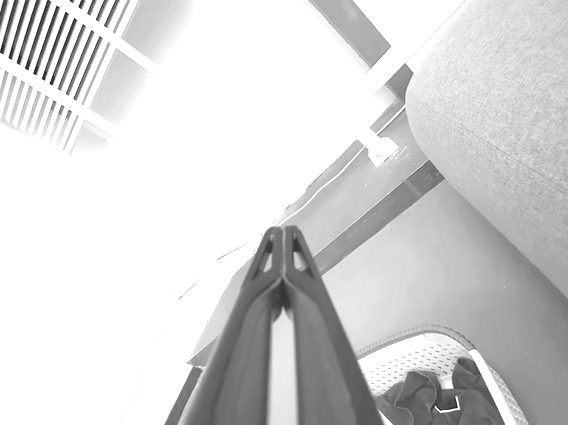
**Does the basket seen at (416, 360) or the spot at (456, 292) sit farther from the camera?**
the spot at (456, 292)

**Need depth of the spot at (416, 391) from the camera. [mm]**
445mm

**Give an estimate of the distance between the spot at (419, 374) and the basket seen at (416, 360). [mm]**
29mm

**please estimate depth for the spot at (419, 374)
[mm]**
441mm

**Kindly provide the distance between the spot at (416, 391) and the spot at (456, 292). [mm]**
185mm

